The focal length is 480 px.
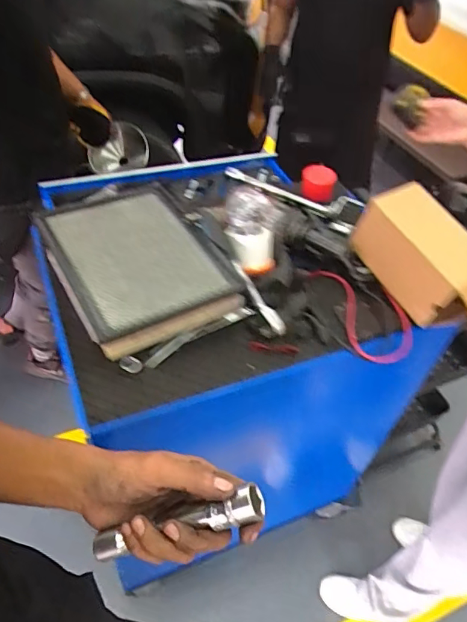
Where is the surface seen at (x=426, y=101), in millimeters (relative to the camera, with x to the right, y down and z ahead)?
(368, -398, 917)

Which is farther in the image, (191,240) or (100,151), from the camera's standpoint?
(100,151)

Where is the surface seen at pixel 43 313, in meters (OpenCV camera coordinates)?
(-0.599, 0.007, 1.522)

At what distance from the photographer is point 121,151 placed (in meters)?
1.465

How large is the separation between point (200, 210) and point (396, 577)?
1.056 metres

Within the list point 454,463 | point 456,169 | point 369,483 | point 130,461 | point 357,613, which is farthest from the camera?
point 456,169

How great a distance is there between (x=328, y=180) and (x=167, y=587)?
3.733 ft

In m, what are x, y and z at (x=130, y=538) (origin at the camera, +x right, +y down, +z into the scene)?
(-0.080, 0.177, 0.376)

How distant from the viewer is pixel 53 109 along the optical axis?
1.166m

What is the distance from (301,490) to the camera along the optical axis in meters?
1.438

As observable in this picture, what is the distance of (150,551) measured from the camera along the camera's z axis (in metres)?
0.369

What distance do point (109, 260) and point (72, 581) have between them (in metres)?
0.453

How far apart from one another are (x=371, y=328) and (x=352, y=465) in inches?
33.45

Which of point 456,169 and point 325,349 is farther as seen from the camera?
point 456,169

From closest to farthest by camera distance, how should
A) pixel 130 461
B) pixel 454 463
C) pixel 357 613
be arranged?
pixel 130 461, pixel 454 463, pixel 357 613

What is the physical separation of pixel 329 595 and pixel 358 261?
1015mm

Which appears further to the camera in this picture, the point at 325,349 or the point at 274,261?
the point at 274,261

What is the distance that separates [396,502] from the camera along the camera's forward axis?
1559mm

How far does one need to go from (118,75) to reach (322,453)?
1.423 m

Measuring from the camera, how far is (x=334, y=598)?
53.37 inches

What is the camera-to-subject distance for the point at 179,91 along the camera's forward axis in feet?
5.376

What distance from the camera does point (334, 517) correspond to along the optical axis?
1481 millimetres

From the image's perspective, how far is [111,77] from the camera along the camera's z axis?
166.9cm
